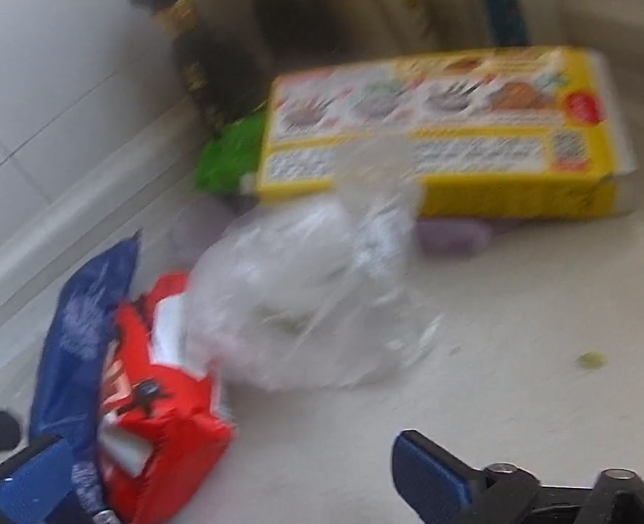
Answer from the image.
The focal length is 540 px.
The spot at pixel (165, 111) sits 36.3 cm from the camera.
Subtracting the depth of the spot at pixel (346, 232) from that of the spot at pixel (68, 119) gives 14.2 cm.
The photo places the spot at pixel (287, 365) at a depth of 19.3 cm.
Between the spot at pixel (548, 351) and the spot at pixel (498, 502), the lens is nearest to the spot at pixel (498, 502).
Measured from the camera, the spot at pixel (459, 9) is 29.5 cm away.
